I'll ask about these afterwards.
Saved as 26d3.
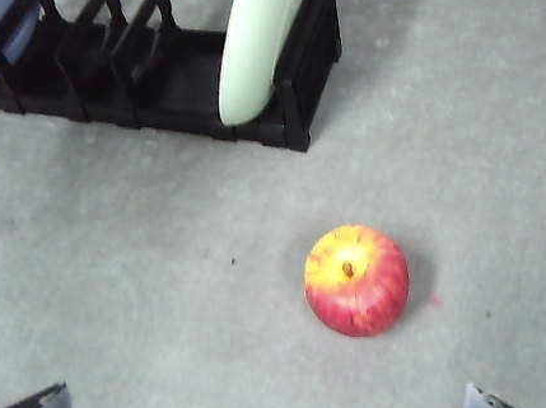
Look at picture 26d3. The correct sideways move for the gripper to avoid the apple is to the left.
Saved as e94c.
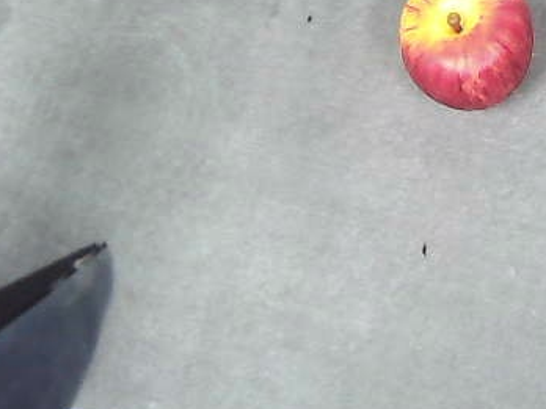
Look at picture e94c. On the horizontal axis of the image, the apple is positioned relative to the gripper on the right.
